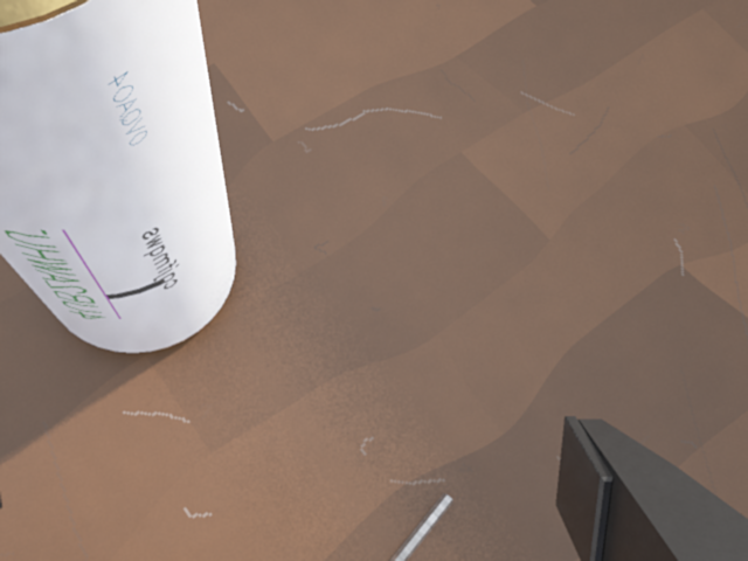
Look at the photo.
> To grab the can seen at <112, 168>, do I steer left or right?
Left.
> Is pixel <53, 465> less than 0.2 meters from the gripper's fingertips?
Yes.
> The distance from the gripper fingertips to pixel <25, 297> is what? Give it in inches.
About 5.3 inches.
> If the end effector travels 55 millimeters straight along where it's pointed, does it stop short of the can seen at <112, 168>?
No.
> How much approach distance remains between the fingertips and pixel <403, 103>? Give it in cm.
About 16.1 centimeters.
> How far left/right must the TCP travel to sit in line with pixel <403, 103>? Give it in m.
Right 0.027 meters.
